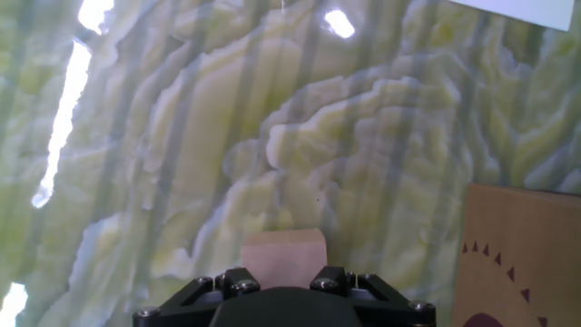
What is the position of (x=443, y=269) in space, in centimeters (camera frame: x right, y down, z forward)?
(10.7, 7.8, 29.4)

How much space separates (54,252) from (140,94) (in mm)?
123

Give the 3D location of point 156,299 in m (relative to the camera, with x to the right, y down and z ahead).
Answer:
(-0.095, 0.097, 0.286)

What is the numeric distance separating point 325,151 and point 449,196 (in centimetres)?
9.5

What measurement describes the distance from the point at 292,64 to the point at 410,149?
104 millimetres

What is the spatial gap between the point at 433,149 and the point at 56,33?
0.907ft

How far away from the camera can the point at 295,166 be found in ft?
0.95

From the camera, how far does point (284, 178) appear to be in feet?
0.95

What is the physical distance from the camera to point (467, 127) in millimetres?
296

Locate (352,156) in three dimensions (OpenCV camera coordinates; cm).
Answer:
(4.2, -0.2, 29.2)

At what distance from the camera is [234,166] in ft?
0.95

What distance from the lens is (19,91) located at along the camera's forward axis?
28.4 centimetres

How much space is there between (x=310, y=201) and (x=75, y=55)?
19.2 cm

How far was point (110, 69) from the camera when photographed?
0.941 ft

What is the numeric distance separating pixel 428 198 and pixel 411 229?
0.03 meters

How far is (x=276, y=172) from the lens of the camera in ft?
0.95

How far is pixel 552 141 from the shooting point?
0.979 feet

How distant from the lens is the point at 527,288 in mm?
211
